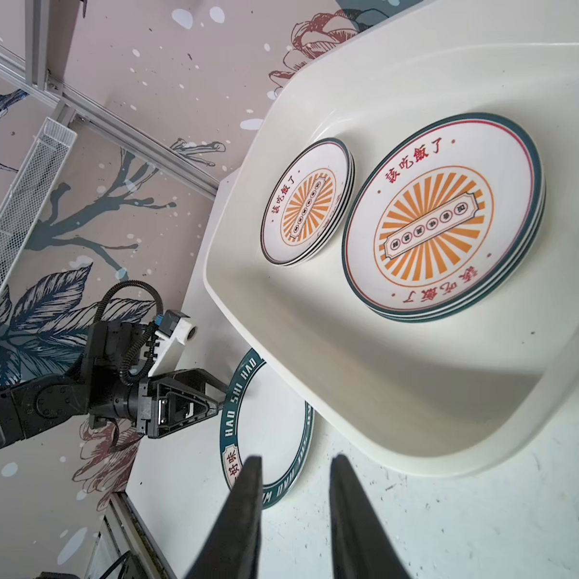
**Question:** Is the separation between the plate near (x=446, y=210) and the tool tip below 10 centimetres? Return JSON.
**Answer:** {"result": false}

